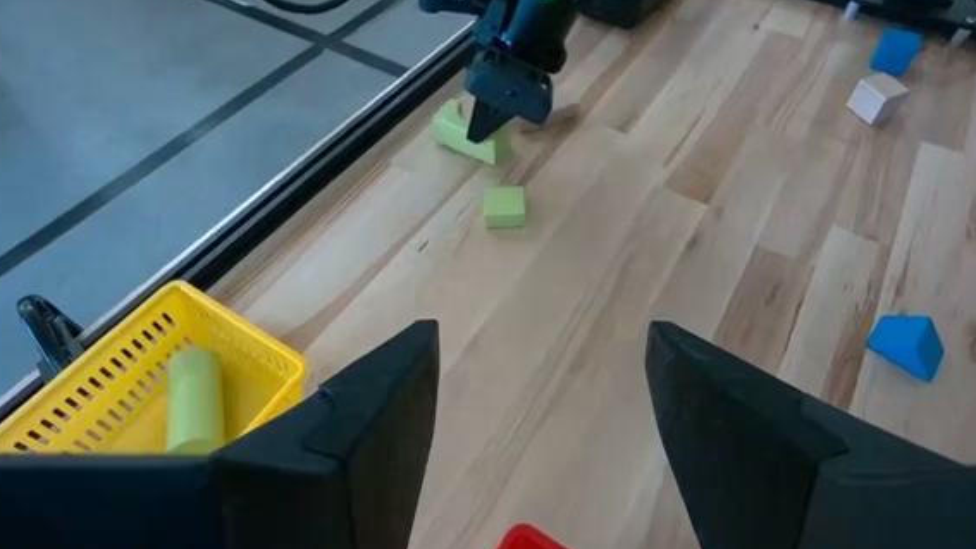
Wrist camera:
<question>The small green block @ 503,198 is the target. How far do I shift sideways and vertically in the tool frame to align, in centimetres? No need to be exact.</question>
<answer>1 cm left, 5 cm down.</answer>
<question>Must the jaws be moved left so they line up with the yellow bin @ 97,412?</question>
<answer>Yes.</answer>
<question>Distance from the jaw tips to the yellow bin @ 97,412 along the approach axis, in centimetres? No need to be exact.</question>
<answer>17 cm.</answer>
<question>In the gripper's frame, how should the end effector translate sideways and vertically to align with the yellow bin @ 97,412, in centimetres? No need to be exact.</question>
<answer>24 cm left, 14 cm down.</answer>
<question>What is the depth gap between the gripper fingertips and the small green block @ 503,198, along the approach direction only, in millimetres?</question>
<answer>326 mm.</answer>
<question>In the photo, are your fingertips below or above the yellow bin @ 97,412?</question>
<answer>Above.</answer>
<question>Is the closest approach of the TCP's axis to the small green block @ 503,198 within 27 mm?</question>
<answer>No.</answer>
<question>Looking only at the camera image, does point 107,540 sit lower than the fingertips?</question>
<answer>Yes.</answer>
